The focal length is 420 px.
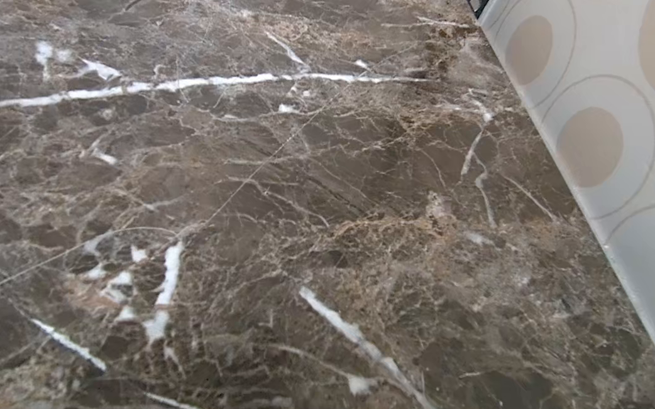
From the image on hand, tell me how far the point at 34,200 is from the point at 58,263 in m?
0.030

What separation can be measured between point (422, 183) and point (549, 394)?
110mm

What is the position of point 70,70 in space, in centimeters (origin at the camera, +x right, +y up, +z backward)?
(-13.1, 6.4, -21.1)

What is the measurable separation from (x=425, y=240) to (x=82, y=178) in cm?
16.2

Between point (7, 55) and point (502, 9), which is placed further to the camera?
point (502, 9)

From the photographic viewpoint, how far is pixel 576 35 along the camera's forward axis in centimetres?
34.9

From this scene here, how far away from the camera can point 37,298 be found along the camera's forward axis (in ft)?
0.496

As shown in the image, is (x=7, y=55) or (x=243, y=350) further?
(x=7, y=55)

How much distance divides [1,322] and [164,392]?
0.060 m

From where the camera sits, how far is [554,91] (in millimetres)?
368

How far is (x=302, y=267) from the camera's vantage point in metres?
0.187

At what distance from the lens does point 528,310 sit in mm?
208

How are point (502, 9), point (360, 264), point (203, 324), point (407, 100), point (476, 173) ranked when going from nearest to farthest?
point (203, 324) < point (360, 264) < point (476, 173) < point (407, 100) < point (502, 9)

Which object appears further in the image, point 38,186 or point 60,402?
point 38,186

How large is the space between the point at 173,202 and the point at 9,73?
0.104 metres

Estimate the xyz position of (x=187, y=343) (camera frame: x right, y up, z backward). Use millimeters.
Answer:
(-52, -48, -157)

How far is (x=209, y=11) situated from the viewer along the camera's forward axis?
0.267 metres

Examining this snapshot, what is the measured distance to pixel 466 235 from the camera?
0.223 m

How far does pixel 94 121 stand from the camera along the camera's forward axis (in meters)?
0.199

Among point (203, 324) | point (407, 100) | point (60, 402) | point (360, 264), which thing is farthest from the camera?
point (407, 100)

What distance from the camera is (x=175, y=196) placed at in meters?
0.189

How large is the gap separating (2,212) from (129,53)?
10.6cm

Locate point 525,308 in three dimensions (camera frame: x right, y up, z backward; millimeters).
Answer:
(96, -47, -208)
